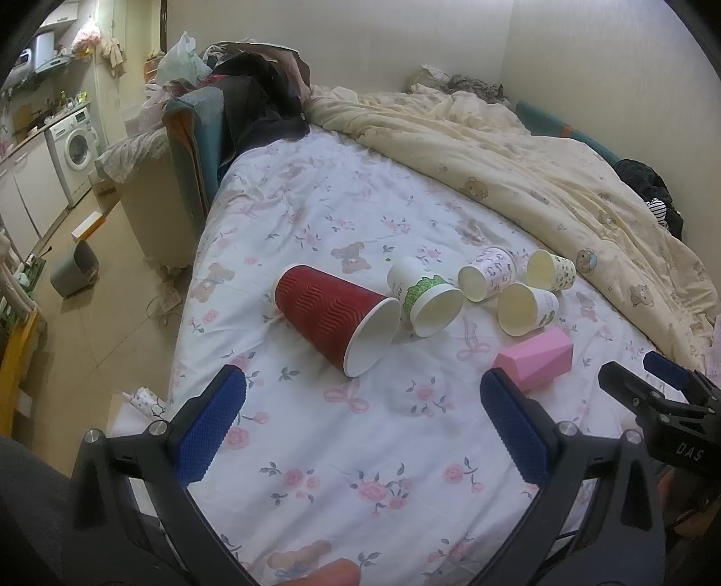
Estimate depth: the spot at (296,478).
19.1 centimeters
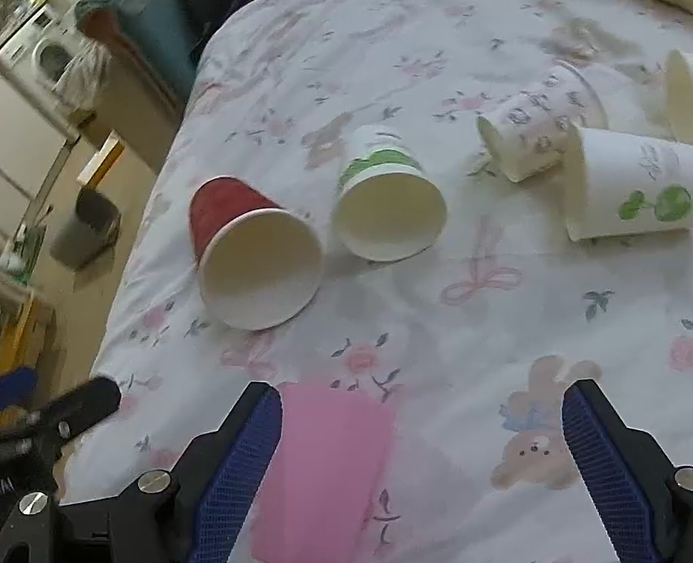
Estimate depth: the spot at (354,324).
30.2 centimeters
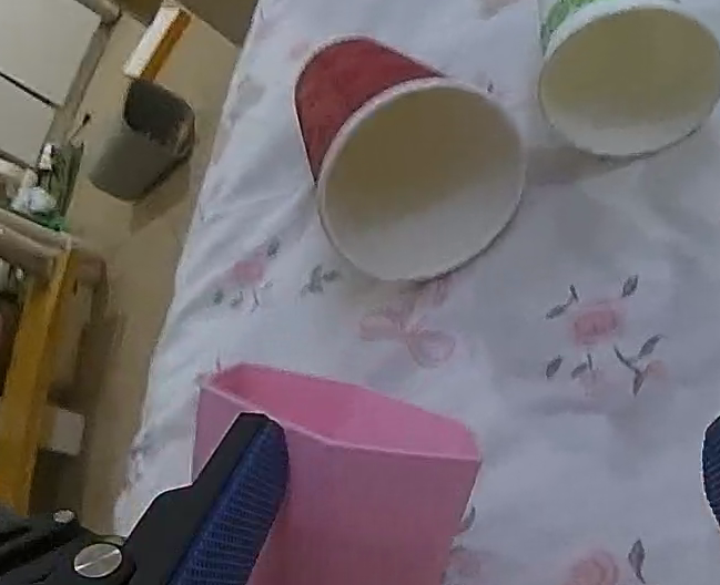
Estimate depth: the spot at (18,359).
149.3 centimeters
